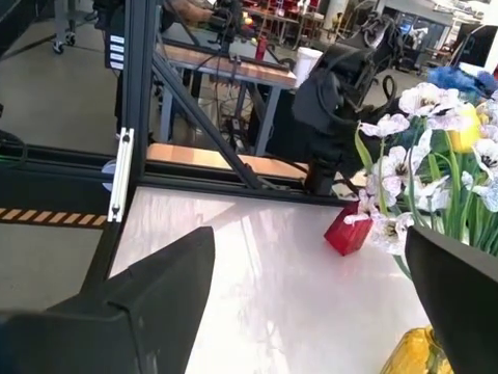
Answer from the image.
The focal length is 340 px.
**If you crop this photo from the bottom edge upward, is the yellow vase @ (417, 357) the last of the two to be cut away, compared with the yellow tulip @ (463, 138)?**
no

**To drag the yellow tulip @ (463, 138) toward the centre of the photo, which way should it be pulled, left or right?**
left

